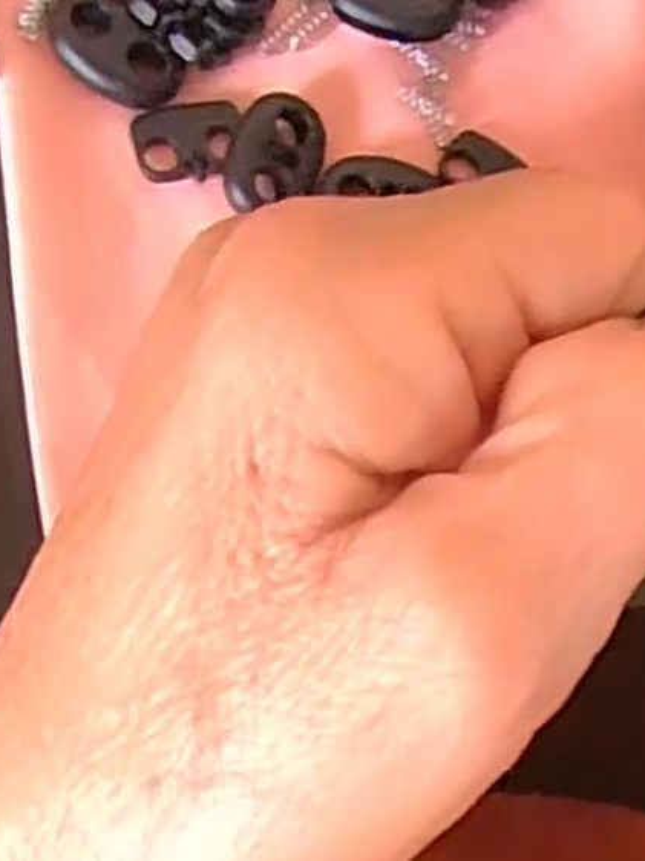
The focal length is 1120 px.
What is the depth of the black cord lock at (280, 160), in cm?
17.9
